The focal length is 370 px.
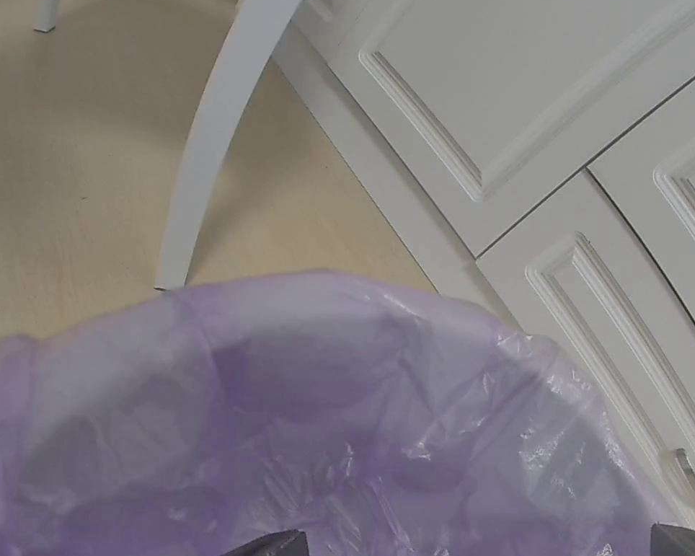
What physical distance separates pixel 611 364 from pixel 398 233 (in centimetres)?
35.0

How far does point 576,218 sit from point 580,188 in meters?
0.034

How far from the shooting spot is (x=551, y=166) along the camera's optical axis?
374 mm

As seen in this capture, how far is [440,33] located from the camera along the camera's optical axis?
0.444 m

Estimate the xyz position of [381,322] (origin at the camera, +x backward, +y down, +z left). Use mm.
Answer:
(-95, 11, -8)

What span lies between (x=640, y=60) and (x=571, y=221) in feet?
0.624

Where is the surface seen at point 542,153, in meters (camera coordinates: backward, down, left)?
(-0.378, -0.149, -0.208)

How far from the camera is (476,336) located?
0.108 m

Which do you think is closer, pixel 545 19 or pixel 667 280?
pixel 667 280

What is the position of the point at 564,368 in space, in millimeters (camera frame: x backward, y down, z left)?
(-111, 30, -74)

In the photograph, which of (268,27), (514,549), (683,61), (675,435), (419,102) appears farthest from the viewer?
(419,102)

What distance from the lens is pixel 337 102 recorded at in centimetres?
60.3

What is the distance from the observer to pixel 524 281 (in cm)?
42.1

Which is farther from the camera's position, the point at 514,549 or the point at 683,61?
the point at 683,61

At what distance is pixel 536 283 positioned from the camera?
41.1cm

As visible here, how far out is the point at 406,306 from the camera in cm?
9.9

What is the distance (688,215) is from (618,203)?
74mm

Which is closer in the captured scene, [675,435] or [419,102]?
[675,435]

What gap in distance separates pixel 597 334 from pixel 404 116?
38.4 cm

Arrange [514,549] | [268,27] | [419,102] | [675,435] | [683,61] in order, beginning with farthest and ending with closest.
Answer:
[419,102] → [675,435] → [683,61] → [268,27] → [514,549]

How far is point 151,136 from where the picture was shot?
443 mm

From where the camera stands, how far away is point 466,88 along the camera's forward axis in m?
0.433

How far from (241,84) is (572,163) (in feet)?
1.087
